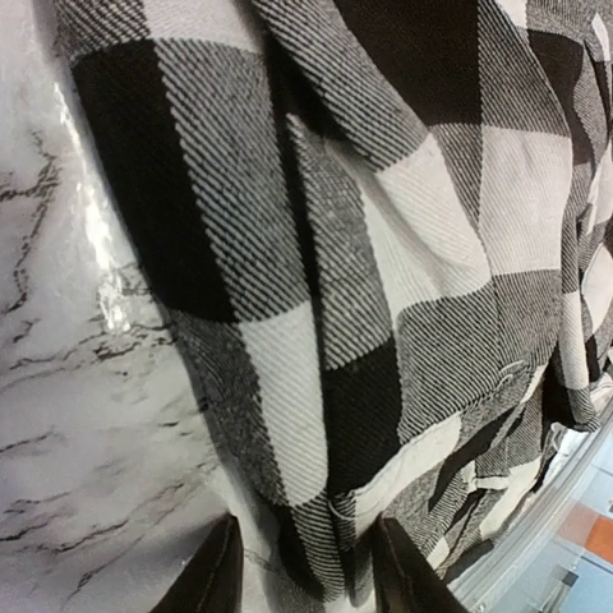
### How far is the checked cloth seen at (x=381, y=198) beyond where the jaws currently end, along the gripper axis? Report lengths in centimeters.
approx. 1.4 centimeters

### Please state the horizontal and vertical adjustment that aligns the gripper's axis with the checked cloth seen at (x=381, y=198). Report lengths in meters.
right 0.013 meters, then up 0.075 meters

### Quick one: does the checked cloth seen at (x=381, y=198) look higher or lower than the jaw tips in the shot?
higher

